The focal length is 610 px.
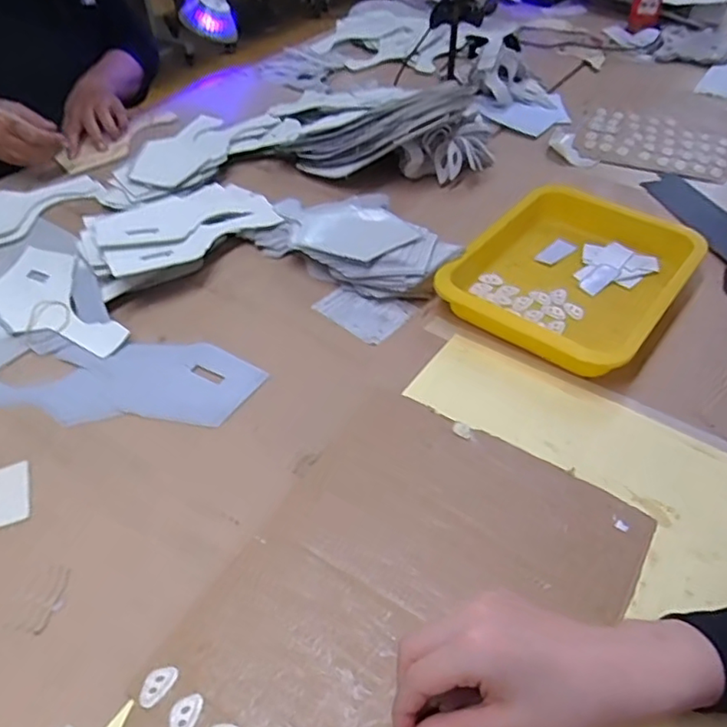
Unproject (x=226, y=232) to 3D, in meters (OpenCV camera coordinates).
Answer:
(-0.155, -0.148, 0.688)

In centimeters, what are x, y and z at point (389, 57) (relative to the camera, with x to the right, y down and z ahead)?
(4.9, -58.1, 115.1)

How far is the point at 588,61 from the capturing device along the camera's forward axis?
3.862ft

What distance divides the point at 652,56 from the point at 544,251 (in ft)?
2.64

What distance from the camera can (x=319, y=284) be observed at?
646mm

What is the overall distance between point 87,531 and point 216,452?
4.28 inches

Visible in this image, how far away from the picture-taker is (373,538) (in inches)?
17.27

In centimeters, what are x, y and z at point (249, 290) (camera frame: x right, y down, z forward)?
(-12.0, -7.7, 64.0)

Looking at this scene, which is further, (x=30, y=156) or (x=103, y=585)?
(x=30, y=156)

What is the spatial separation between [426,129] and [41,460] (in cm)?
55.2

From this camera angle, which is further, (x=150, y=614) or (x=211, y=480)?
(x=211, y=480)

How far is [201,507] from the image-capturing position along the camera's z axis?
45.5cm

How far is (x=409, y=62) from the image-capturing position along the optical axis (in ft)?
3.68

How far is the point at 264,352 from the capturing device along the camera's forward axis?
0.57m

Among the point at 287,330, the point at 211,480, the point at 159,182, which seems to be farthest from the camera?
the point at 159,182

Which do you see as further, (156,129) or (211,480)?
(156,129)

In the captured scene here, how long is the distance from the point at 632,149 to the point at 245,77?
638mm

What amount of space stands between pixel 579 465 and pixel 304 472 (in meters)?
0.22

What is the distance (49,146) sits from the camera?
2.506 feet

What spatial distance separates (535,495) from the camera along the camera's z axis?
0.46m

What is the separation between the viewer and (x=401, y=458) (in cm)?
48.8

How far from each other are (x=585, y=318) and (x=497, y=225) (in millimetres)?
164

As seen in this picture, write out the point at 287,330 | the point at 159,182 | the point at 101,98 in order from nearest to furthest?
the point at 287,330 → the point at 159,182 → the point at 101,98
